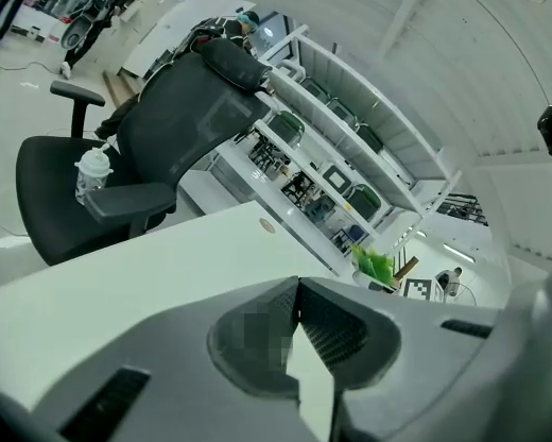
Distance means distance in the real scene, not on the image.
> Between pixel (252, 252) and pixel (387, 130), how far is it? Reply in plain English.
Roughly 1.622 m in a straight line.
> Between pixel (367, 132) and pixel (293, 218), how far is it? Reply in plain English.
Roughly 0.954 m in a straight line.
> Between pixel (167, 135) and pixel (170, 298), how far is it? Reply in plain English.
Roughly 0.584 m in a straight line.
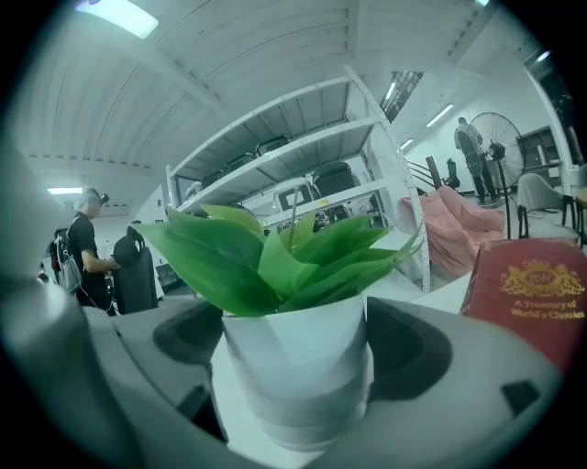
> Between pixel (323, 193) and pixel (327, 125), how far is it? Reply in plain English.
Roughly 0.952 m in a straight line.
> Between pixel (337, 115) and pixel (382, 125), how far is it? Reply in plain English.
Roughly 0.671 m in a straight line.
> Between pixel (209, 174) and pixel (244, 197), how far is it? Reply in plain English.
Roughly 0.487 m in a straight line.
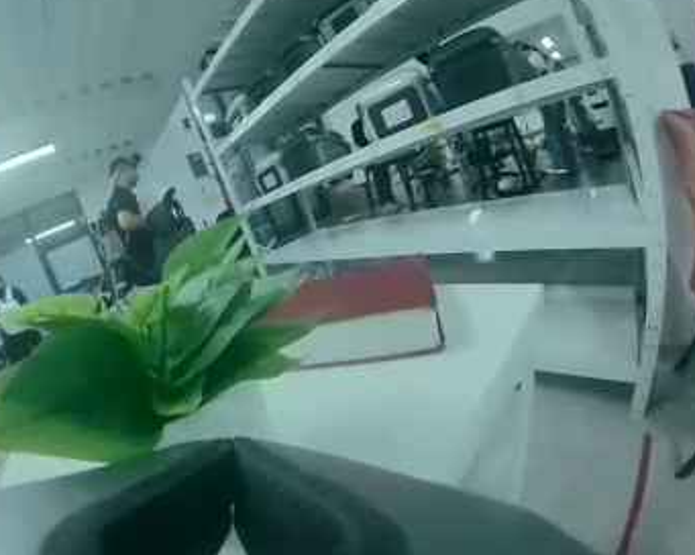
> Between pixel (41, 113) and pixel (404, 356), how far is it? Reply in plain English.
Roughly 3.749 m in a straight line.
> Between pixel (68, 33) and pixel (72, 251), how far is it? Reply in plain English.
Roughly 3.156 m in a straight line.
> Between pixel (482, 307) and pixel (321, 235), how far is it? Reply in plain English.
Roughly 1.759 m in a straight line.
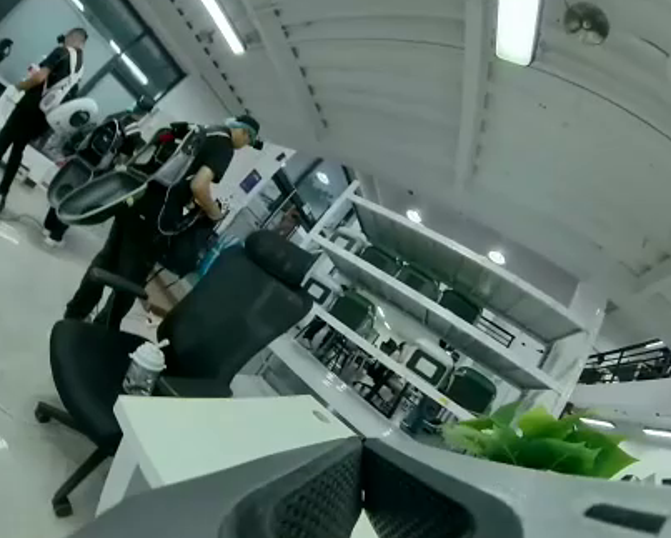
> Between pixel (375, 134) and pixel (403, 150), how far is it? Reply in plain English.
Roughly 0.362 m in a straight line.
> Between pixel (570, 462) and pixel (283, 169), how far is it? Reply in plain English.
Roughly 5.871 m in a straight line.
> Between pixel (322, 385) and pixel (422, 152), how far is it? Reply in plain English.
Roughly 2.362 m in a straight line.
